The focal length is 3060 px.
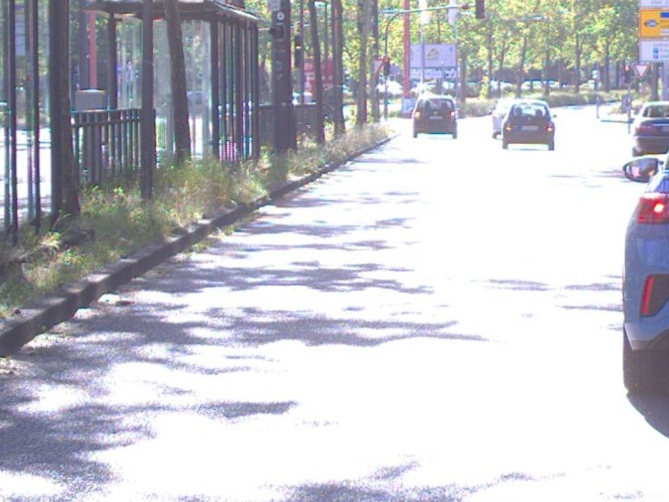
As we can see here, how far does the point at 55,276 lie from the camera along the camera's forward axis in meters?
21.0

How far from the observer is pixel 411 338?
752 inches

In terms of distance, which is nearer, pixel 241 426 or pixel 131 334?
pixel 241 426

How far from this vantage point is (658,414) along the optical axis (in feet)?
48.3

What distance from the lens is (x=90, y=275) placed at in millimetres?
21621

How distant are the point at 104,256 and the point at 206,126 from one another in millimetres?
17293

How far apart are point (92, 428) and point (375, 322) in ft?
20.5

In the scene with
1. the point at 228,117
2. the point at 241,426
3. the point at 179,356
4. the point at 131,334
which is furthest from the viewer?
the point at 228,117

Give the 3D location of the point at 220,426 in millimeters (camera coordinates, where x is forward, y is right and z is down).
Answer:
(14040, -521, 796)

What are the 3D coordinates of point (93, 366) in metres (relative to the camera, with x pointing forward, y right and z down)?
(16.93, -1.33, 0.63)

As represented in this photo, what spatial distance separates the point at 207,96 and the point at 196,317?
19.9 metres

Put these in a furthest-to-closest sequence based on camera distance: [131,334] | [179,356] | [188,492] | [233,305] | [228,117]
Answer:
[228,117], [233,305], [131,334], [179,356], [188,492]

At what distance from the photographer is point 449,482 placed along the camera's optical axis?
480 inches

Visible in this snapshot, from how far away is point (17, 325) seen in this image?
17872 millimetres

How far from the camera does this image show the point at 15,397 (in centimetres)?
1534

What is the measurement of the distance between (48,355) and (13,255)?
161 inches

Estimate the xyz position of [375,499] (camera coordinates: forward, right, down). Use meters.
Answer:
(11.49, 0.15, 0.92)

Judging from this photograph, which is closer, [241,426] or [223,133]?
[241,426]

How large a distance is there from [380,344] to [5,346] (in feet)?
8.87

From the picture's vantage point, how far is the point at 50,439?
13.5 meters

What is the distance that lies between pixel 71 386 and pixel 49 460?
3.07 meters

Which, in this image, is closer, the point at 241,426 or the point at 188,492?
the point at 188,492

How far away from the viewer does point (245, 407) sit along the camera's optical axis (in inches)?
590
